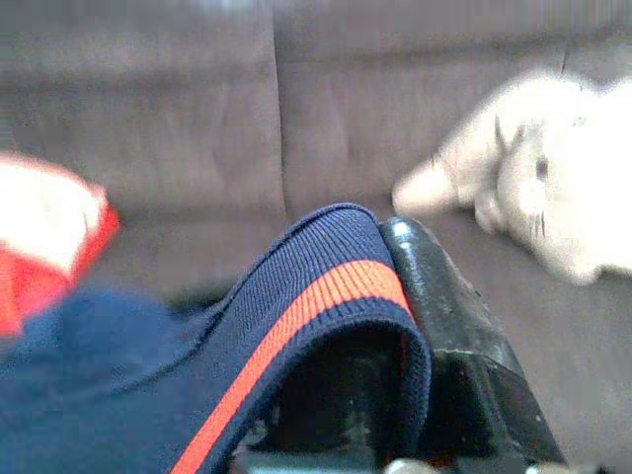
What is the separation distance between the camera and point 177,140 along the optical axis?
2.769 feet

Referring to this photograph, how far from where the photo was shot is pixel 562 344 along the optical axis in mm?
578

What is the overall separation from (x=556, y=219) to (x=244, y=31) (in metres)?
0.68

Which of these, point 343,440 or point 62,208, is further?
point 62,208

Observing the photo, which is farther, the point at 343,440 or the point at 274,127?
the point at 274,127

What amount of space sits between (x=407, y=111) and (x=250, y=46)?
13.67 inches

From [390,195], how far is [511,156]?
25.8 cm

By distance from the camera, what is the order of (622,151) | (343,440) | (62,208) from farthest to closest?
(62,208) > (622,151) > (343,440)

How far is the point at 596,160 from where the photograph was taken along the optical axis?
60.7 centimetres

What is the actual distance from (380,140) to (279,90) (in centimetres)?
23.7

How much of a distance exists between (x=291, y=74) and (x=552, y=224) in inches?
22.36

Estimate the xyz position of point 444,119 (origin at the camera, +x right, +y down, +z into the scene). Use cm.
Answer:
(26.9, -23.5, 82.5)

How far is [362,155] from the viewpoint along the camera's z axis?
2.797 ft

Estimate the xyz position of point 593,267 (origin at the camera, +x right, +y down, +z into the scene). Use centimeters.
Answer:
(45.3, 5.6, 64.1)

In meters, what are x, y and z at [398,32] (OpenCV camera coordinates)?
(0.163, -0.398, 0.781)

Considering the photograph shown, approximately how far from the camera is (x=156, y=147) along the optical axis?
0.85 meters

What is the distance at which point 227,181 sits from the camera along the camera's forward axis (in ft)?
2.85

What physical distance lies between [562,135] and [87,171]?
93.0cm

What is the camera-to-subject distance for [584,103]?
0.70 metres

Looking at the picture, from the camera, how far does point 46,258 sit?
69.1cm

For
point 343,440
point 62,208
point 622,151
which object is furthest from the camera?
point 62,208

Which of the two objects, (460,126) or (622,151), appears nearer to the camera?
(622,151)

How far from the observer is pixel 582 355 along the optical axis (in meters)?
0.57
